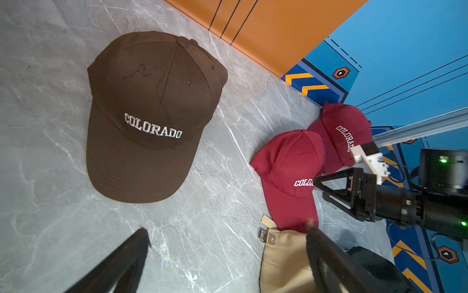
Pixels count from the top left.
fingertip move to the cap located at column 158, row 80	left by 84 mm; up by 62 mm; forward by 144 mm
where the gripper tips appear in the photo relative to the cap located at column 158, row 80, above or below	below
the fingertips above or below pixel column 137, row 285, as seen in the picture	above
